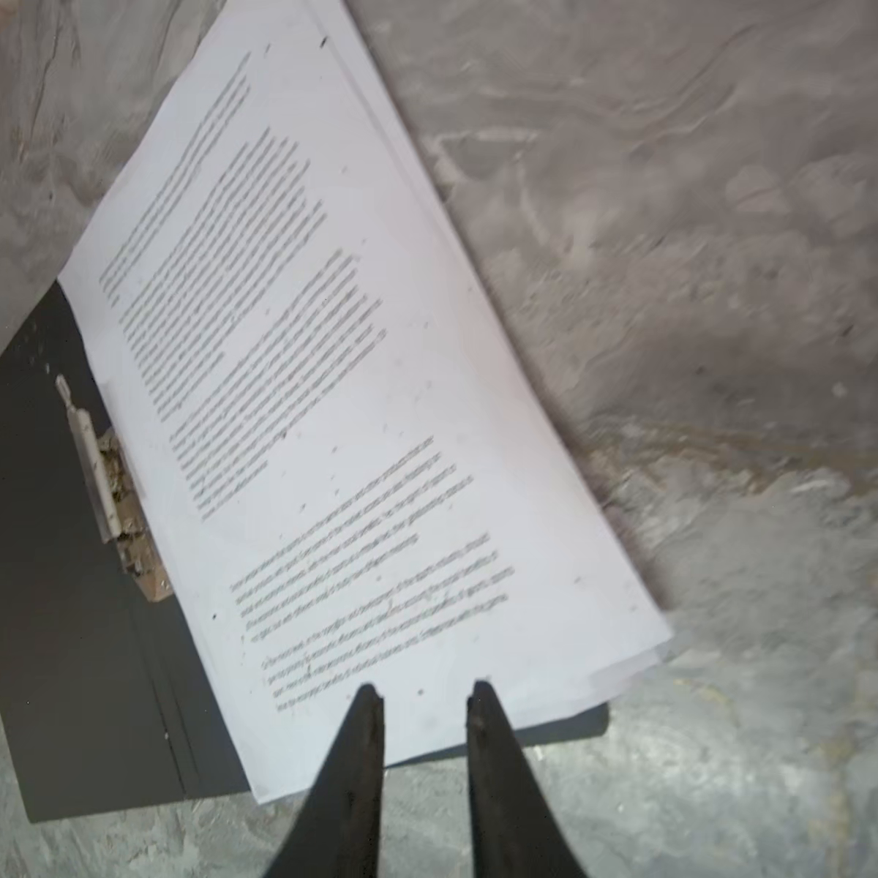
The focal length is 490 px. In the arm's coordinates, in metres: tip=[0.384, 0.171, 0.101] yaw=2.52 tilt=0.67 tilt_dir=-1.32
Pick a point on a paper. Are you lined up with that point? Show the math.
Paper: at (385, 541)
Spot straight below the gripper: (549, 574)
Offset right in the picture ~ -0.066 m
Offset up in the picture ~ 0.002 m
Picture right, in the arm's axes = (cos(yaw), sin(yaw)) = (cos(2.52), sin(2.52)) = (-0.813, 0.582)
Picture up, in the arm's axes = (-sin(yaw), cos(yaw)) = (-0.582, -0.813)
Move = offset right * picture right + offset up * picture up = -0.066 * (-0.813, 0.582) + 0.002 * (-0.582, -0.813) = (0.052, -0.040) m
Goal = tip + move = (0.384, 0.171) + (0.052, -0.040) = (0.436, 0.131) m
Length of the move = sqrt(0.052**2 + (-0.040)**2) = 0.066 m
Lined up (within 0.02 m)? 0.066 >= 0.02, so no
